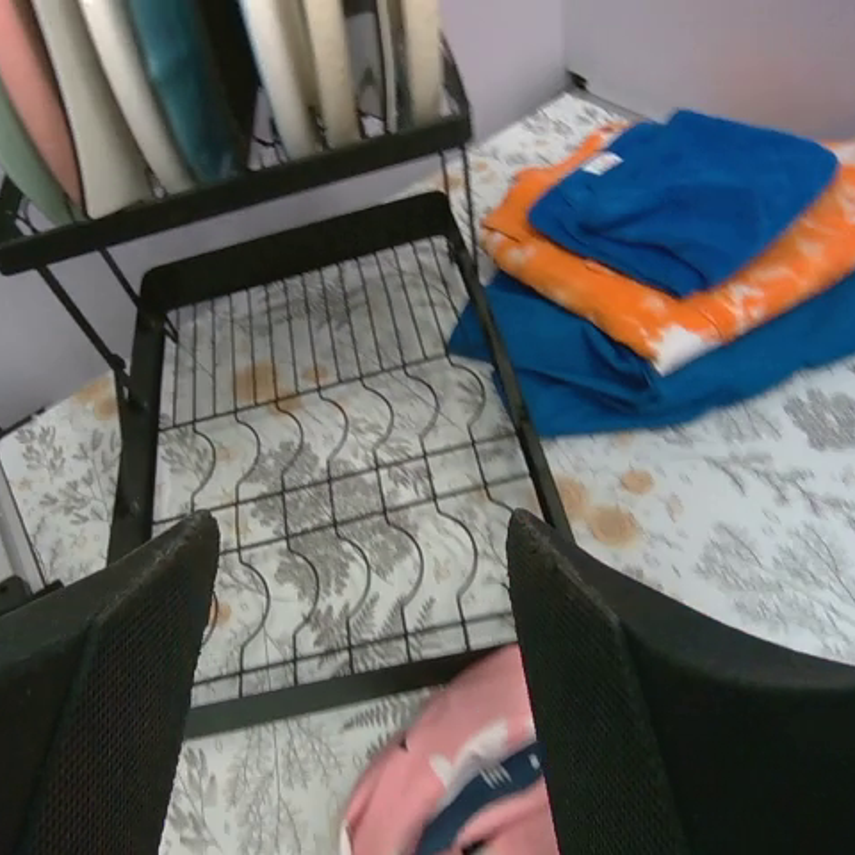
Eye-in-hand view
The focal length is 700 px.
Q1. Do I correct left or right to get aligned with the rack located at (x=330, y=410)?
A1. left

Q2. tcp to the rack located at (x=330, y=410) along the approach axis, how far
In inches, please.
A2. 11.4 inches

